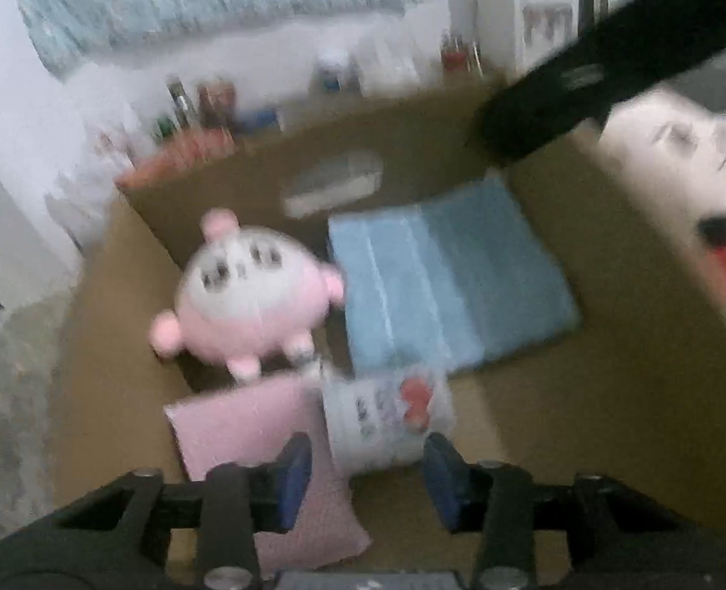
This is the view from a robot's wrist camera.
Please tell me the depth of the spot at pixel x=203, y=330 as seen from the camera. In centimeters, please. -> 24.0 centimeters
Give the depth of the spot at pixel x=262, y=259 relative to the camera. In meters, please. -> 0.249 meters
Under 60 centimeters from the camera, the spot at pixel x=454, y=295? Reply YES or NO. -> YES
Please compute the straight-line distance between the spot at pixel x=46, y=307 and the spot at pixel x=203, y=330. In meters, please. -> 1.070 meters
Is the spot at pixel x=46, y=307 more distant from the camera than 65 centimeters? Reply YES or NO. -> YES
